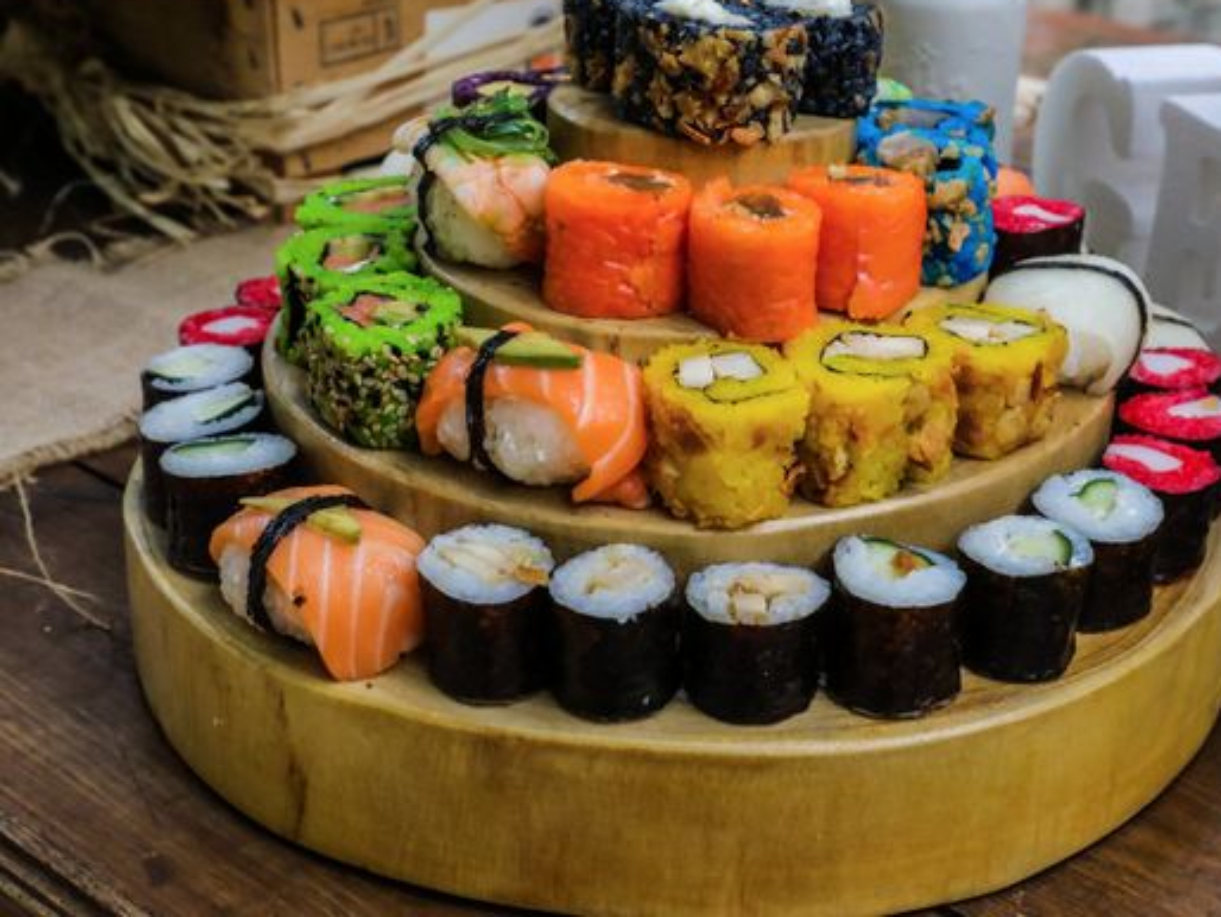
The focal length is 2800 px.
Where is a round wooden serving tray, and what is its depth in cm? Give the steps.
Position in the image: (656, 526)
Opposite edges: (307, 469), (1091, 462)
Apparent span = √((1091 - 307)² + (469 - 462)²) = 784 px
True span ≈ 19.5 cm
Distance = focal length · true span / apparent span = 2800 · 19.5 / 784 = 69.6 cm
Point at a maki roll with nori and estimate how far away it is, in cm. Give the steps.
Position in the image: (709, 67)
Opposite edges: (618, 53), (801, 84)
Apparent span = √((801 - 618)² + (84 - 53)²) = 186 px
True span ≈ 4.7 cm
Distance = focal length · true span / apparent span = 2800 · 4.7 / 186 = 70.8 cm
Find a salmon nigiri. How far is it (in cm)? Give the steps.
Position in the image: (540, 414)
Opposite edges: (428, 378), (644, 445)
Apparent span = √((644 - 428)² + (445 - 378)²) = 226 px
True span ≈ 5.5 cm
Distance = focal length · true span / apparent span = 2800 · 5.5 / 226 = 68.1 cm
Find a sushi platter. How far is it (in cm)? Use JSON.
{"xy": [685, 495], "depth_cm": 67.7}
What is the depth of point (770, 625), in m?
0.651
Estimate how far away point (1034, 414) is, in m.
0.717
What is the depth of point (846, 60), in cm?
74.5
